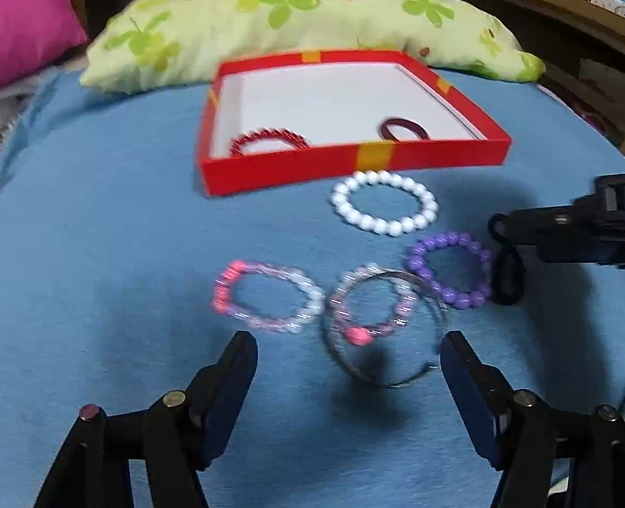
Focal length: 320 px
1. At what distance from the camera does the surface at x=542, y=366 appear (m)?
Approx. 0.14 meters.
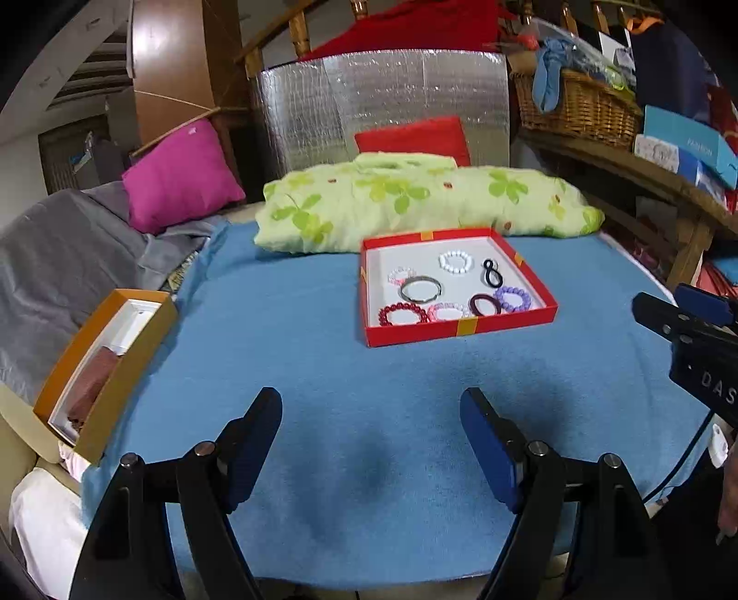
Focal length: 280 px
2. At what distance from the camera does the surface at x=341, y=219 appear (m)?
Approx. 0.52 meters.
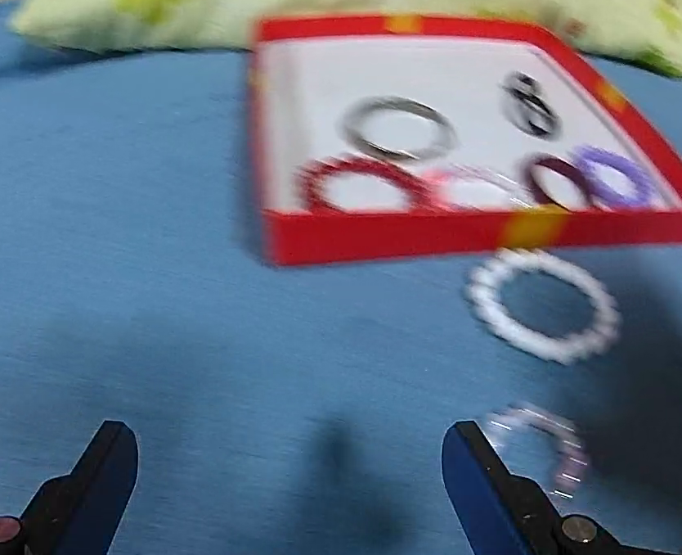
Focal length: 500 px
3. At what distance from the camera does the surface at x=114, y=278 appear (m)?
Approx. 0.22 meters.
